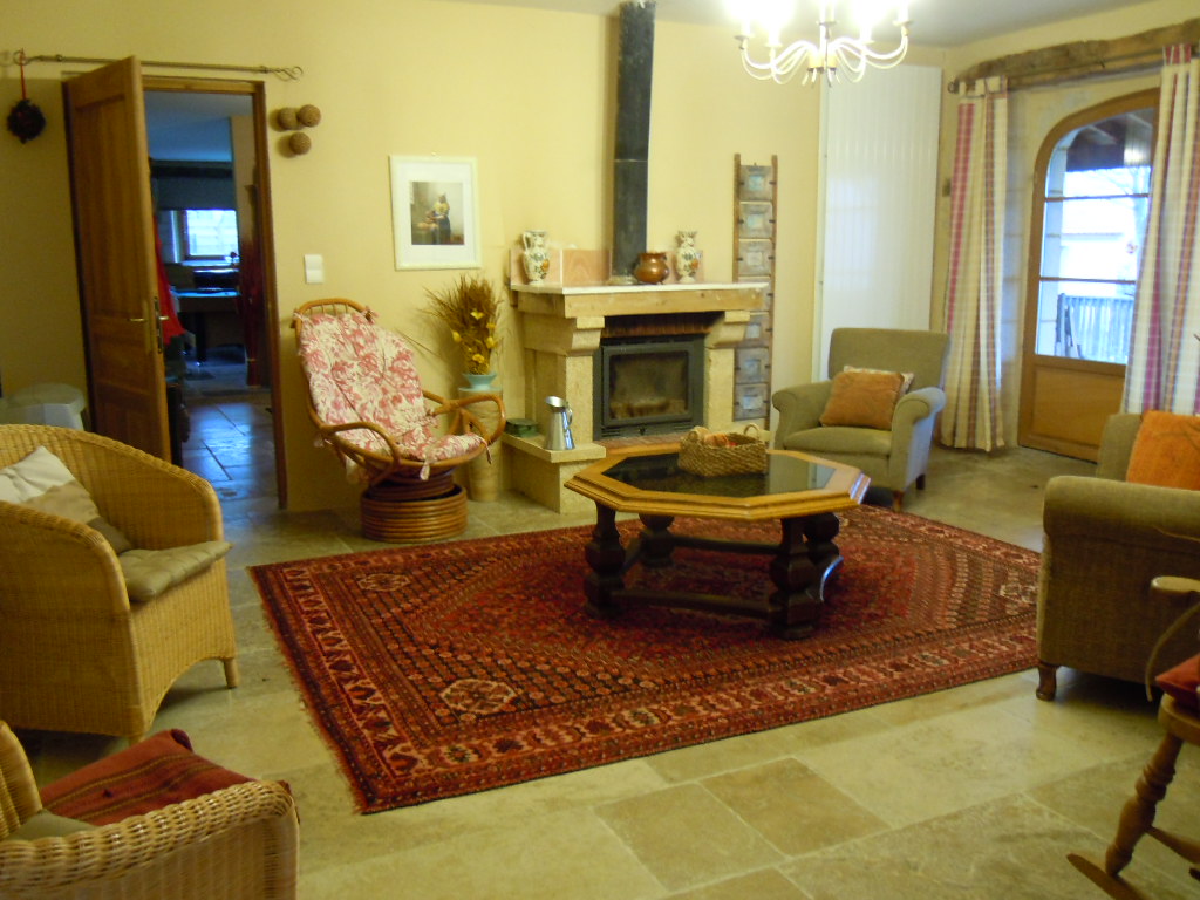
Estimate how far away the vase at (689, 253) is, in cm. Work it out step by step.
Edges: (686, 230), (686, 283)
Real size ≈ 29.7 cm
Size in pixels = 283 − 230 = 53 px
Focal length ≈ 1040 px
Depth = focal length × real size / size in pixels = 1040 × 29.7 / 53 = 582.8 cm
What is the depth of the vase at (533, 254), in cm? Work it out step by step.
Edges: (534, 230), (535, 284)
Real size ≈ 28.8 cm
Size in pixels = √((535 − 534)² + (284 − 230)²) = 54 px
Depth = focal length × real size / size in pixels = 1040 × 28.8 / 54 = 554.7 cm
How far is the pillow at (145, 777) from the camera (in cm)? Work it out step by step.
Edges: (40, 794), (250, 779)
Real size ≈ 34.0 cm
Size in pixels = √((250 − 40)² + (794 − 779)²) = 211 px
Depth = focal length × real size / size in pixels = 1040 × 34.0 / 211 = 167.6 cm
